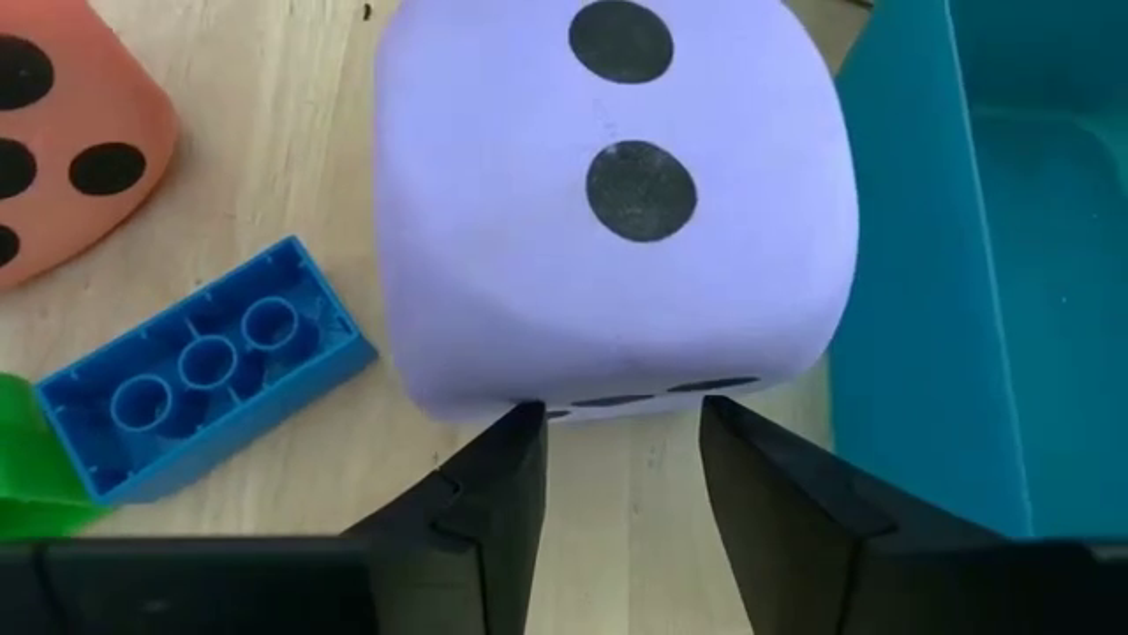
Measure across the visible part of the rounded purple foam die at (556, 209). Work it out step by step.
True size ≈ 7.4 cm
Edges: (378, 209), (855, 209)
Size in the image = 855 − 378 = 477 px
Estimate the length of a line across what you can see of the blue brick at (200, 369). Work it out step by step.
True size ≈ 3.6 cm
Edges: (165, 308), (244, 444)
Size in the image = √((244 − 165)² + (444 − 308)²) = 157 px
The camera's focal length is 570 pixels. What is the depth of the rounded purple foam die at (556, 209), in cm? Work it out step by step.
Distance from the camera = focal length × true size / size in the image = 570 × 7.4 / 477 = 8.8 cm
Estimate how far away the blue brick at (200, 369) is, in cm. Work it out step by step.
Distance from the camera = focal length × true size / size in the image = 570 × 3.6 / 157 = 13.1 cm
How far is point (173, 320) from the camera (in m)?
0.129
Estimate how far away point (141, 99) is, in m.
0.135
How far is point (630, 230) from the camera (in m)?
0.082
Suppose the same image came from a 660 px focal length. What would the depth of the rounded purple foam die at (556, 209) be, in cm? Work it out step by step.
Distance from the camera = focal length × true size / size in the image = 660 × 7.4 / 477 = 10.2 cm
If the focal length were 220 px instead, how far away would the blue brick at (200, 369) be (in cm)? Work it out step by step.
Distance from the camera = focal length × true size / size in the image = 220 × 3.6 / 157 = 5.0 cm
